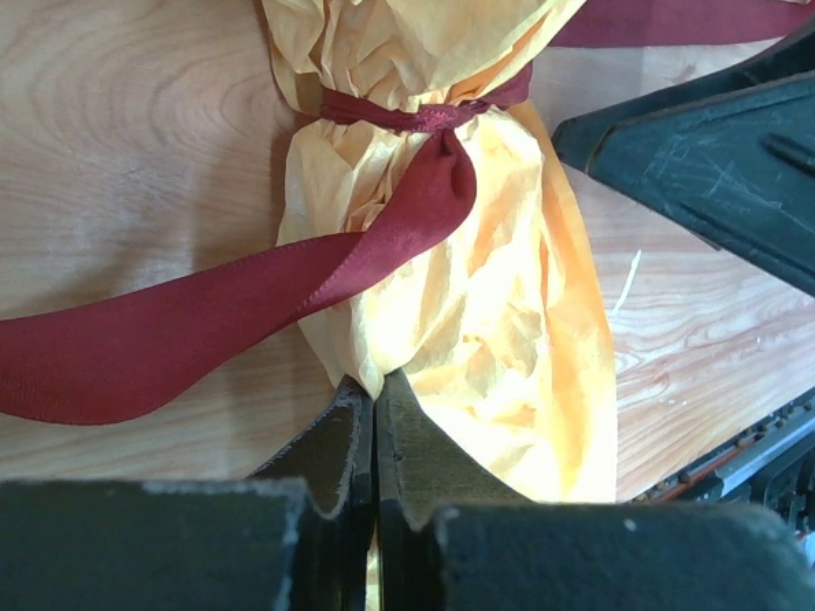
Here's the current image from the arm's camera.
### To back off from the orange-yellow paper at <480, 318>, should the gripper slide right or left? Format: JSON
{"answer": "left"}

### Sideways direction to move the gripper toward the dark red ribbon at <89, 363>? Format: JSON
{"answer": "left"}

